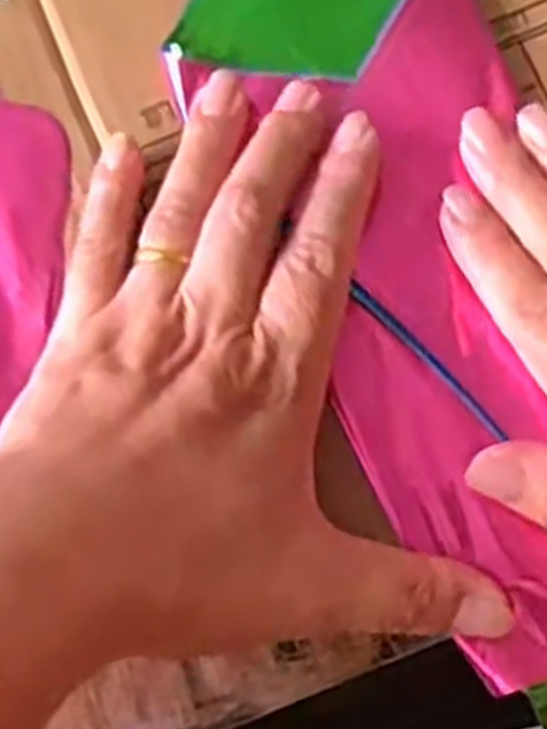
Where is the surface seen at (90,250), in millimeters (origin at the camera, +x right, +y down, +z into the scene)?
(-49, -30, 297)

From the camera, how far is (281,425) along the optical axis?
26.9cm

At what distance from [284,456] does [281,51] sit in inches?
5.02

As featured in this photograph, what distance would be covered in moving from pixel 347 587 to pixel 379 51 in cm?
15.8

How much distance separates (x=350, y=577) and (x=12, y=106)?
6.84 inches

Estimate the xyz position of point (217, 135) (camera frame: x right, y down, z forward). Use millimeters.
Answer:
(-15, -64, 310)

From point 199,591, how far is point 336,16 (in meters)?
0.177

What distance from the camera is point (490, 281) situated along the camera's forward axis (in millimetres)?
288

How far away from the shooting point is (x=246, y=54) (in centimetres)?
32.3

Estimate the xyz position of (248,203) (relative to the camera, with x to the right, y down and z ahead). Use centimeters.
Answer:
(-0.6, -4.2, 28.8)

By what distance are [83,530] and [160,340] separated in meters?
0.059

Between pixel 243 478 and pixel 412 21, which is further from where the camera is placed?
pixel 412 21

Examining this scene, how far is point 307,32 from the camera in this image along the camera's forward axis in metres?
0.323

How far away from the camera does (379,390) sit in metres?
0.297

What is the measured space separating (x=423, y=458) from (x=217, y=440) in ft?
0.207

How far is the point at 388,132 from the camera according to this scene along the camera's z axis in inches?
12.31

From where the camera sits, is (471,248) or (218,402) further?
(471,248)

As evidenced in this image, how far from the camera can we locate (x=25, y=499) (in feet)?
0.790

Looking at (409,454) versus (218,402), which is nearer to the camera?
(218,402)

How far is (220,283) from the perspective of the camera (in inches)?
11.16

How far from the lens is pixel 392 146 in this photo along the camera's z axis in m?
0.312
